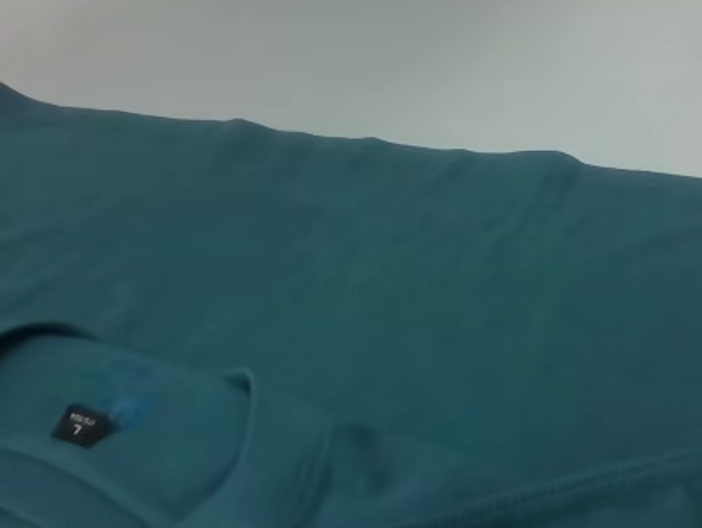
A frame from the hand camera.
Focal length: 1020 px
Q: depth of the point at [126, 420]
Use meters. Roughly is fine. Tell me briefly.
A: 0.34m, roughly.
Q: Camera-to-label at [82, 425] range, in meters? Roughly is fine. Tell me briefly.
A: The camera is 0.34m from the label at [82, 425].
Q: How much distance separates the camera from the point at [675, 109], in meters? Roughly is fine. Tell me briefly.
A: 0.59m or so.
